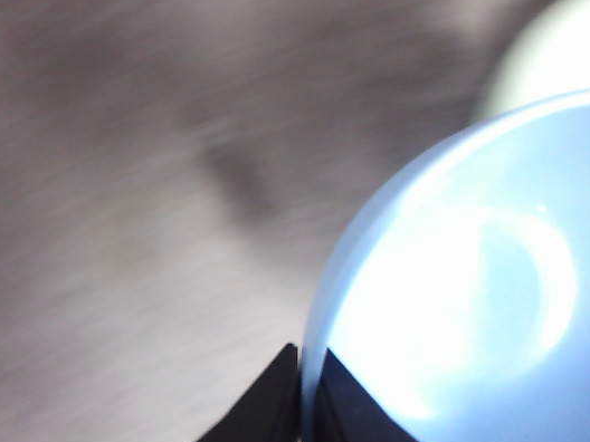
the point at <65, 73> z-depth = 20.5 cm
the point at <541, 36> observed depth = 22.9 cm
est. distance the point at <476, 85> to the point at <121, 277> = 18.8 cm
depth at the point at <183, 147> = 21.7 cm
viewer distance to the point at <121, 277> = 21.5 cm
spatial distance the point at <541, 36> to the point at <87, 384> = 25.0 cm
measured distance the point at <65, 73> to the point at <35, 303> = 9.3 cm
